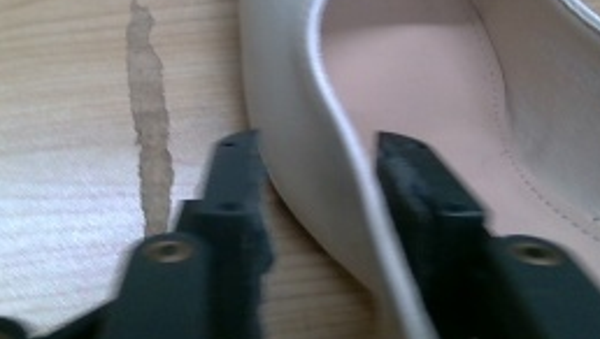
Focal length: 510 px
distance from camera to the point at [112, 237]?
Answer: around 5 in
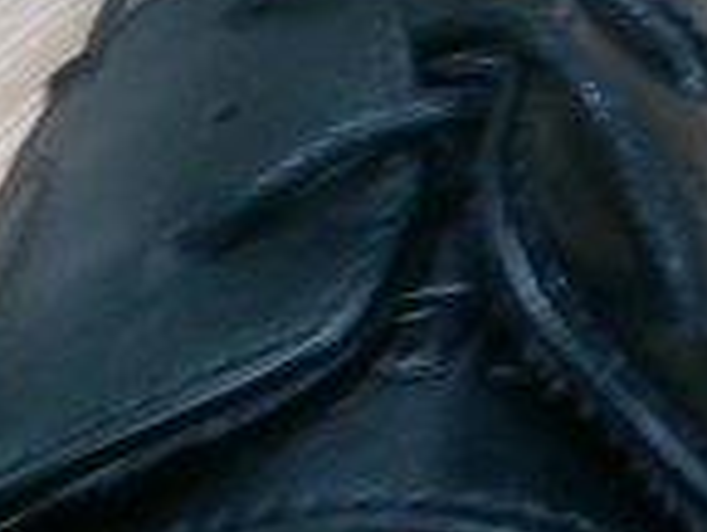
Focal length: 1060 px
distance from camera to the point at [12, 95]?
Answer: around 8 in
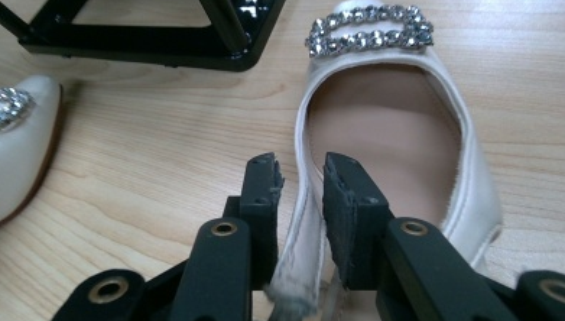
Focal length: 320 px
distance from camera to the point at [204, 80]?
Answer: around 9 in
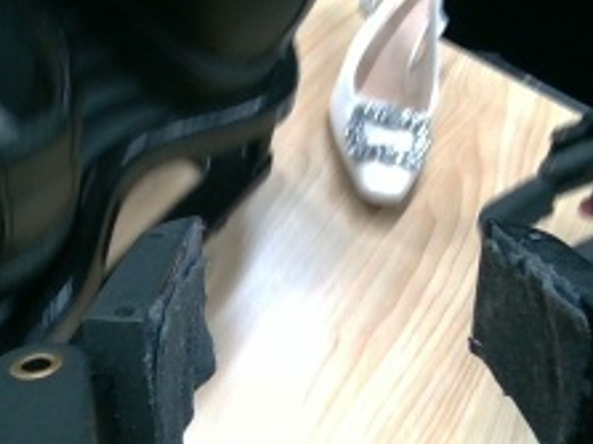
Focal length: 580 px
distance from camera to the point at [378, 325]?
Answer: around 14 in
